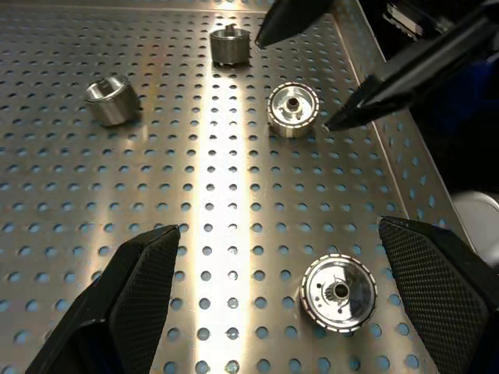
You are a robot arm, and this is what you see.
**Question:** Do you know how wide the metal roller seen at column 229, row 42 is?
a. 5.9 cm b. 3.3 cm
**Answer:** b.

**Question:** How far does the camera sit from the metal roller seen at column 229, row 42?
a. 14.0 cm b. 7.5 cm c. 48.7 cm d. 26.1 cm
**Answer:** d.

